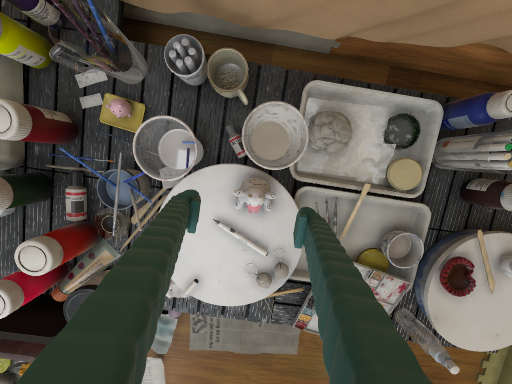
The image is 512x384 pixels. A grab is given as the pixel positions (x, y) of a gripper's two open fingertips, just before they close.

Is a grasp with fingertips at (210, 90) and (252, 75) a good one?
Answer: Yes

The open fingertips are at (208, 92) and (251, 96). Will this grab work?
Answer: Yes

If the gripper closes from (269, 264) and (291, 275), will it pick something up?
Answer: Yes

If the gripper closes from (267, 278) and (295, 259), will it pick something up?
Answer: No

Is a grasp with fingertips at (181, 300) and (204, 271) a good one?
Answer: Yes

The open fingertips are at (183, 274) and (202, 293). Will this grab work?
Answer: Yes

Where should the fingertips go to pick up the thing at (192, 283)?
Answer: [[185, 279], [198, 290]]

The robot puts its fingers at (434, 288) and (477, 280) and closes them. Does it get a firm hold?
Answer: Yes

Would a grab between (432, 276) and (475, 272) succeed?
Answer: Yes

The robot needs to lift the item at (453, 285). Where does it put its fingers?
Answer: [[442, 292], [468, 255]]

